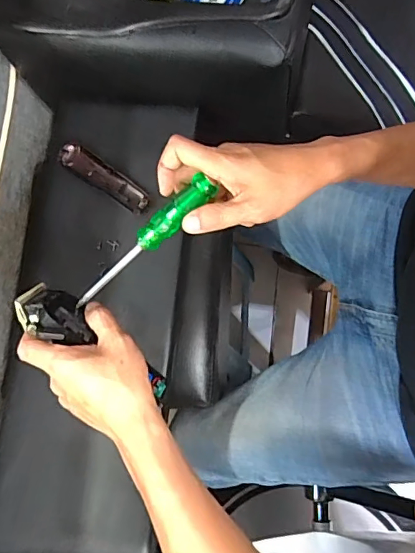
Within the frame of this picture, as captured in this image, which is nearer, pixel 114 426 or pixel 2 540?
pixel 114 426

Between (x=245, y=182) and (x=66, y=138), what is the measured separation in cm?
42.9

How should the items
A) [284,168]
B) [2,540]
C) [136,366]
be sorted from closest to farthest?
[284,168] → [136,366] → [2,540]

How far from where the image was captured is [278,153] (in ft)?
1.296

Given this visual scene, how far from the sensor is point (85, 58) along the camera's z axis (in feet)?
1.956

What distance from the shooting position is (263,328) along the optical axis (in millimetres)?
1249

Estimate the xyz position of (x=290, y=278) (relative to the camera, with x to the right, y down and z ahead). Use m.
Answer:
(0.231, 0.001, 1.259)

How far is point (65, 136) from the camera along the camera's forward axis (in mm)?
712

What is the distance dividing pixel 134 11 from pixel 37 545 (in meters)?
0.658

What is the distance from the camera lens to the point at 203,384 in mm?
650

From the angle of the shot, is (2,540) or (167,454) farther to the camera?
(2,540)

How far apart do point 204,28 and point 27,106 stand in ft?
1.097

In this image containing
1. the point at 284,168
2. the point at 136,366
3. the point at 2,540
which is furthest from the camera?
the point at 2,540

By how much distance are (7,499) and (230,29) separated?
64.3 cm

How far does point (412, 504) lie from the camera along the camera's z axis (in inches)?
22.79

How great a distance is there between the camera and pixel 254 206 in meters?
0.392

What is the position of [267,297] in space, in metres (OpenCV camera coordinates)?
(0.171, 0.055, 1.285)

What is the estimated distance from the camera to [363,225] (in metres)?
0.659

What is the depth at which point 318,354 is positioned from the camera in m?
0.677

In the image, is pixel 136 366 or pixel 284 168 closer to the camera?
pixel 284 168

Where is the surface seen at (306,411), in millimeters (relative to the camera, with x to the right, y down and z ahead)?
(136, 177, 631)

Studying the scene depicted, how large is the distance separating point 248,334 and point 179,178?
0.870 meters

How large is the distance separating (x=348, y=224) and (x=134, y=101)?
366 millimetres
